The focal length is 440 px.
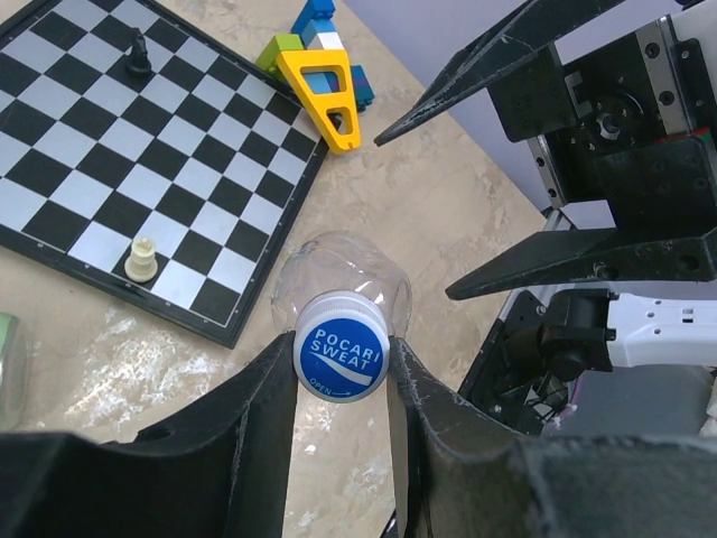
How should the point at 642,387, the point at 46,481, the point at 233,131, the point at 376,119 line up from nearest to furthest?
the point at 46,481 → the point at 233,131 → the point at 376,119 → the point at 642,387

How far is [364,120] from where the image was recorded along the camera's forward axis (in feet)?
1.973

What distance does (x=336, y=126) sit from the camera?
0.537 meters

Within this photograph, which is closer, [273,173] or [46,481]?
[46,481]

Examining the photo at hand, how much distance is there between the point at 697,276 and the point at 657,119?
0.071 m

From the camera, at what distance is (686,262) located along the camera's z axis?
7.43 inches

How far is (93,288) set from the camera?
1.234ft

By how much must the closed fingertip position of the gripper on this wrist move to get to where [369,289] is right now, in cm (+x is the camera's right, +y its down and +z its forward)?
(1.0, -1.8, 2.2)

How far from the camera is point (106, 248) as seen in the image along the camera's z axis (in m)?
0.373

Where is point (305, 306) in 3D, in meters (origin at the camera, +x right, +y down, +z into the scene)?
(-0.020, 0.012, 0.148)

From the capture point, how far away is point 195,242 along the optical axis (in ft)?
1.347

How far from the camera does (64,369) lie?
34.7 centimetres

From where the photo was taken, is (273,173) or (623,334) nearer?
(623,334)

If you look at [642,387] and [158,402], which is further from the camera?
[642,387]

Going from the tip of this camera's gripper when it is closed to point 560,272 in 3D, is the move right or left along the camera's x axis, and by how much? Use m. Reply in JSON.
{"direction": "right", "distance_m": 0.106}

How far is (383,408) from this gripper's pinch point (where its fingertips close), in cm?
34.2

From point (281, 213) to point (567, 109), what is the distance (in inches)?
12.47

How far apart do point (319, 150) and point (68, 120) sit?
0.251 meters

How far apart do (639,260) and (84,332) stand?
1.313 ft

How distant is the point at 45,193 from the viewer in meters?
0.365

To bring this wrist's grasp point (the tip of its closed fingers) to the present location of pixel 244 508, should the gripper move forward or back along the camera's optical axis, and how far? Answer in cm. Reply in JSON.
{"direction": "back", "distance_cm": 6.8}

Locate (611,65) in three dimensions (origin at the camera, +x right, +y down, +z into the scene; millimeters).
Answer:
(112, -94, 196)

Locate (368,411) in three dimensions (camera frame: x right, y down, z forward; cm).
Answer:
(0.2, 14.6, 45.8)

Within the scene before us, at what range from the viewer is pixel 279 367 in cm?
11.4

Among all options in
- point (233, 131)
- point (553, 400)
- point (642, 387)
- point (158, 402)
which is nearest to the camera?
point (158, 402)

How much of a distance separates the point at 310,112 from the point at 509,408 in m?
0.428

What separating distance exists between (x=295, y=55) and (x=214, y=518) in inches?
20.51
